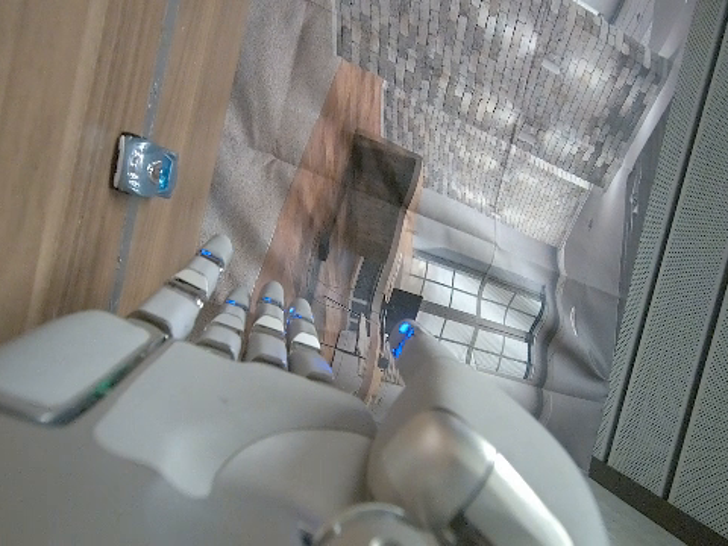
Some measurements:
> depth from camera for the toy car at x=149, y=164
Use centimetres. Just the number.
19.0
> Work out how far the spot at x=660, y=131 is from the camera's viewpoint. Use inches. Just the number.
29.7
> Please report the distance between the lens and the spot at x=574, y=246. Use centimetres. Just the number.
70.0
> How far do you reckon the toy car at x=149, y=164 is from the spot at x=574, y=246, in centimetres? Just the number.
73.7
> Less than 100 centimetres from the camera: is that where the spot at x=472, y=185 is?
Yes.
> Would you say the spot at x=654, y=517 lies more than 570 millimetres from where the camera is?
Yes.
